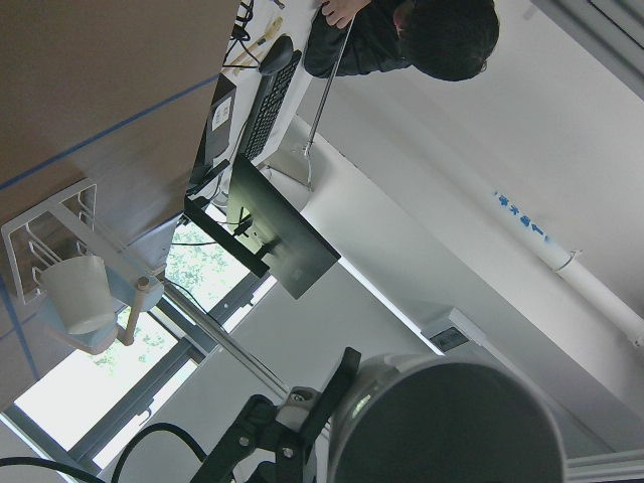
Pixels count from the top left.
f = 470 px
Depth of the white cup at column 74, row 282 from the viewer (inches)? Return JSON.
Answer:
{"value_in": 22.9}
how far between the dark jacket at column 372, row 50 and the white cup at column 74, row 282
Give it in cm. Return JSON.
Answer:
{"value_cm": 104.9}
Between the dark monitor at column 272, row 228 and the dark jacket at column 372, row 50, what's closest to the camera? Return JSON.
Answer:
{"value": "dark monitor"}
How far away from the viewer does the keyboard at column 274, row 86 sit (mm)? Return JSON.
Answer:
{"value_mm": 1233}
